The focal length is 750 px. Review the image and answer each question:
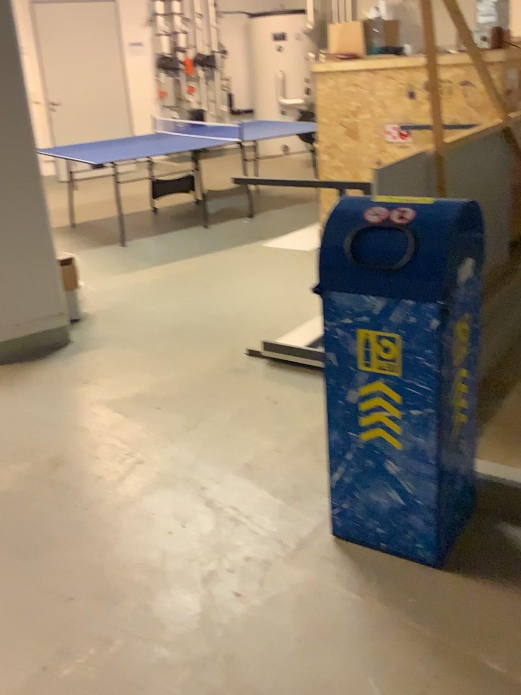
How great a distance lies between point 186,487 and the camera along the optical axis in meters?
2.79

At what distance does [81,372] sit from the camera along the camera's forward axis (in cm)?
390

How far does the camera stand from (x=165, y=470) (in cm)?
292

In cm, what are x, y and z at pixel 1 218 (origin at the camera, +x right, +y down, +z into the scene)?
(-134, -67, 385)

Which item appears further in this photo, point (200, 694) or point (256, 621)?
point (256, 621)

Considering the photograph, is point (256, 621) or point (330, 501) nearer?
point (256, 621)

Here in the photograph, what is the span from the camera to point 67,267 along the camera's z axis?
429 centimetres

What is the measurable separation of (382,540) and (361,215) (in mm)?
1012

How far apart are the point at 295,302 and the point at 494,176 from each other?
4.52 ft

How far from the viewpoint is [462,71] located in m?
4.87

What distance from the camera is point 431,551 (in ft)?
7.49

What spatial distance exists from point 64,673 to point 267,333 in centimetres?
243

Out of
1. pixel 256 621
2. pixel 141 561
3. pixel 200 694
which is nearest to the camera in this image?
pixel 200 694

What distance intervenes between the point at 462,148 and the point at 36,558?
3178 millimetres

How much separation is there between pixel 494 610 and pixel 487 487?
461mm

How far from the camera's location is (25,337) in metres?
4.13

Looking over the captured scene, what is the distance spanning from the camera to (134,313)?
4743mm

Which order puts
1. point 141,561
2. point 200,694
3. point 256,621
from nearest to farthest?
point 200,694 < point 256,621 < point 141,561

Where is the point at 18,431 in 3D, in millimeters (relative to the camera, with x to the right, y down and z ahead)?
(-1070, 374, 3336)

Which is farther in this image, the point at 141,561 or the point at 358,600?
the point at 141,561

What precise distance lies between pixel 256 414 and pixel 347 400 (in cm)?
113

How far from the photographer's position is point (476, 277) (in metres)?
2.01

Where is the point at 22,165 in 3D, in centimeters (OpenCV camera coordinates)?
(-122, -93, 381)
